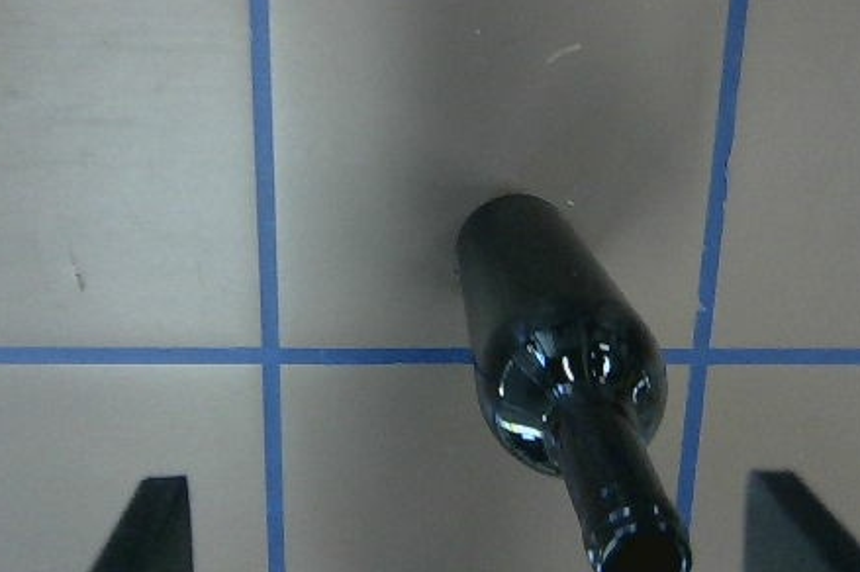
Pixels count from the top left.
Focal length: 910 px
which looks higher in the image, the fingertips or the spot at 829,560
the fingertips
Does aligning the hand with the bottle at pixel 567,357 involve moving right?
yes
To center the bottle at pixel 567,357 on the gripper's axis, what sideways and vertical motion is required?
5.0 cm to the right; 2.7 cm down
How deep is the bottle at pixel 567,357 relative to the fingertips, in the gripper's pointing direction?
approx. 16.2 cm
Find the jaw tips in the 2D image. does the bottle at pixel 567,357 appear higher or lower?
higher
